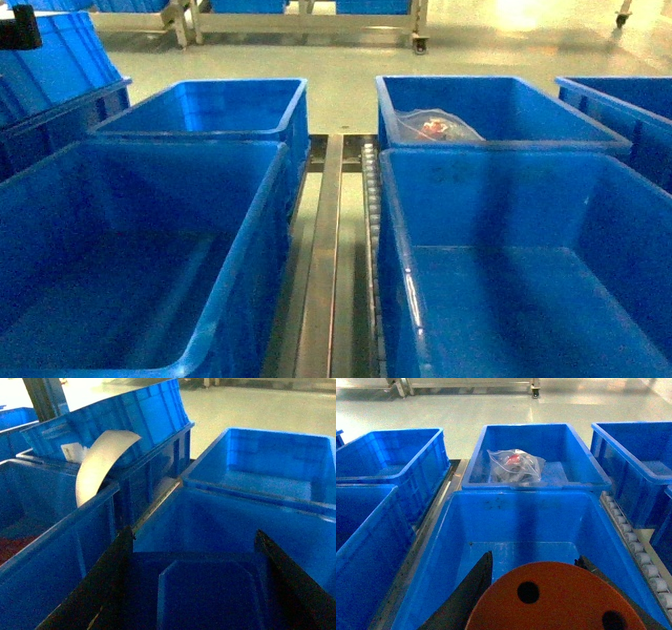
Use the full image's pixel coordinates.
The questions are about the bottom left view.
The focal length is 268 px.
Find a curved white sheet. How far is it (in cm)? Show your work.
Position in the image: (100, 460)
Opposite edges: (75, 492), (124, 430)
Size in the image = sqrt((124 - 75)^2 + (492 - 430)^2) = 79 px
Actual size ≈ 16.8 cm
Depth = focal length * actual size / size in the image = 268 * 16.8 / 79 = 57.0 cm
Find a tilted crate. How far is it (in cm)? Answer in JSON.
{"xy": [133, 417], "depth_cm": 67.4}
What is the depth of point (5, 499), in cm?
68.3
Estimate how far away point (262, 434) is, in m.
0.86
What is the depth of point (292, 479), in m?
0.86
